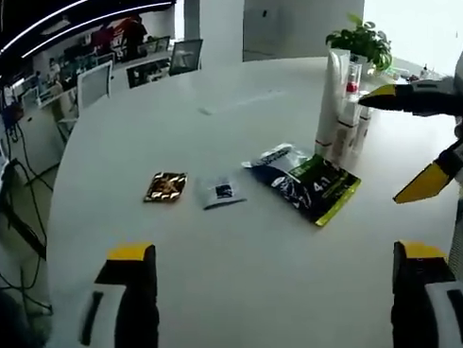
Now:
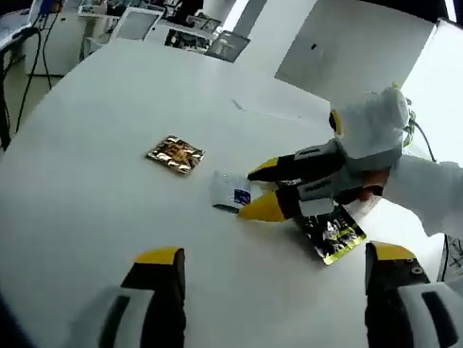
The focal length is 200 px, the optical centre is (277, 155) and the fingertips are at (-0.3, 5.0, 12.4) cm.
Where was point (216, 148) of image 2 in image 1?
[196, 163]
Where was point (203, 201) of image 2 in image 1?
[196, 213]
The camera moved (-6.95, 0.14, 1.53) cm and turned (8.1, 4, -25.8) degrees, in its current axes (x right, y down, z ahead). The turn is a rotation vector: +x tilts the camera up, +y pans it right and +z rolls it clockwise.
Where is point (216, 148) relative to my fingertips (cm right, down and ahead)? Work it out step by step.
Match in image 1: (196, 163)
Lens distortion: too large to triangulate
Depth by eye ≈ 29.3 cm
Right of the camera ≈ -9.1 cm
Down from the camera ≈ -1.0 cm
Offset = (right, down, depth) - fingertips = (-9.1, -1.0, 29.3) - (-0.3, 5.0, 12.4) = (-8.8, -6.0, 16.9) cm
Between the fingers? no
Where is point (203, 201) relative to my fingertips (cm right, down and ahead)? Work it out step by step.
Match in image 1: (196, 213)
Lens distortion: too large to triangulate
Depth by eye ≈ 20.3 cm
Right of the camera ≈ -8.0 cm
Down from the camera ≈ 5.0 cm
Offset = (right, down, depth) - fingertips = (-8.0, 5.0, 20.3) - (-0.3, 5.0, 12.4) = (-7.7, 0.0, 7.9) cm
Between the fingers? no
